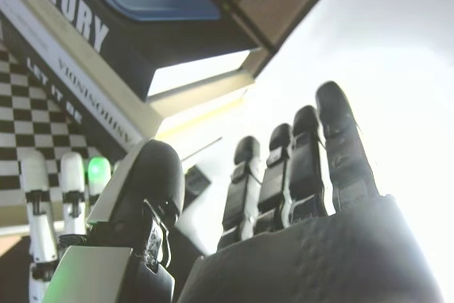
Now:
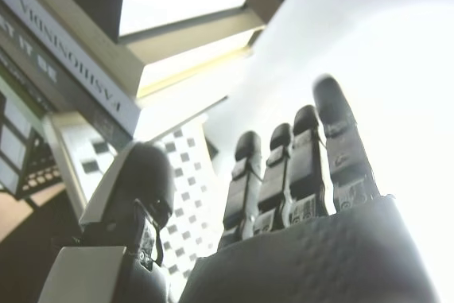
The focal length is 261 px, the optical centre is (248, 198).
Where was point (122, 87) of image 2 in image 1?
[142, 133]
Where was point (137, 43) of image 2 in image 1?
[158, 101]
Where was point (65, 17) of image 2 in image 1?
[98, 76]
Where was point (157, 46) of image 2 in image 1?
[174, 103]
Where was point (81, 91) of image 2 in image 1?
[104, 134]
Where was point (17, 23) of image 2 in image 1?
[51, 75]
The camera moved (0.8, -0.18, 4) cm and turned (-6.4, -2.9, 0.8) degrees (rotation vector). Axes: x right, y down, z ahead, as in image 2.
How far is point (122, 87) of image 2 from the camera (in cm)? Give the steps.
In image 1: (142, 133)
Lens distortion: small
Corrected for the turn = (142, 133) rotated by (6.4, 2.9, -0.8) degrees = (153, 104)
Parallax in x = 153 − 122 = 31 px
Pixels from centre = 153 − 248 = -95 px
Depth = (focal length × move right − pixels from centre × move ahead) / parallax = (261 × 0.8 − (-95) × 4) / 31 = (208.8 − (-380)) / 31 = 588.8 / 31 = 19.0 cm
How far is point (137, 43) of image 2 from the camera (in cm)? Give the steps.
In image 1: (158, 101)
Lens distortion: small
Corrected for the turn = (158, 101) rotated by (6.4, 2.9, -0.8) degrees = (167, 69)
Parallax in x = 167 − 137 = 30 px
Pixels from centre = 167 − 248 = -81 px
Depth = (focal length × move right − pixels from centre × move ahead) / parallax = (261 × 0.8 − (-81) × 4) / 30 = (208.8 − (-324)) / 30 = 532.8 / 30 = 17.8 cm
